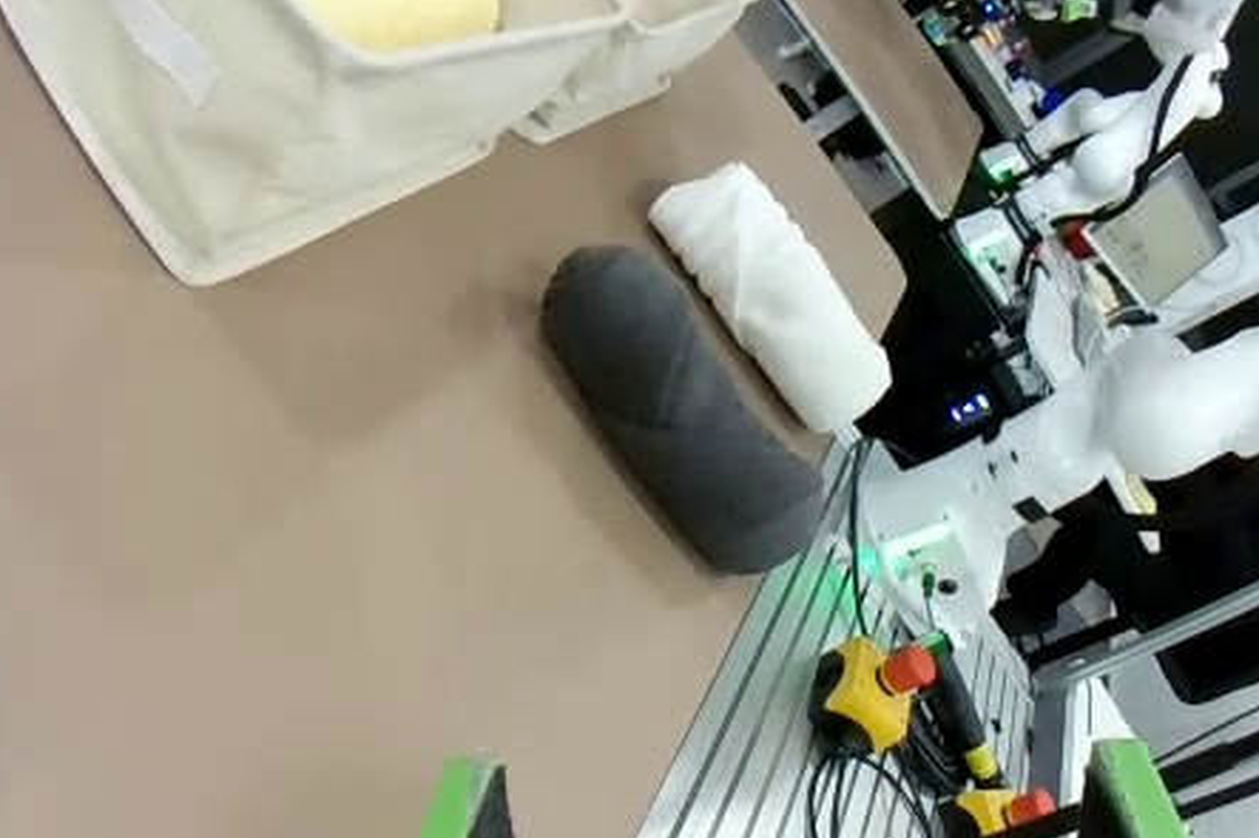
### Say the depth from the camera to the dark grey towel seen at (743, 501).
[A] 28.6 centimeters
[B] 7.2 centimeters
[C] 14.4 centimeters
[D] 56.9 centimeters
D

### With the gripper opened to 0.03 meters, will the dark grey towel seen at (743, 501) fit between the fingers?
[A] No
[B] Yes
A

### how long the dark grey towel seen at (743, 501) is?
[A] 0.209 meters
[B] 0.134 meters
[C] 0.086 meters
A

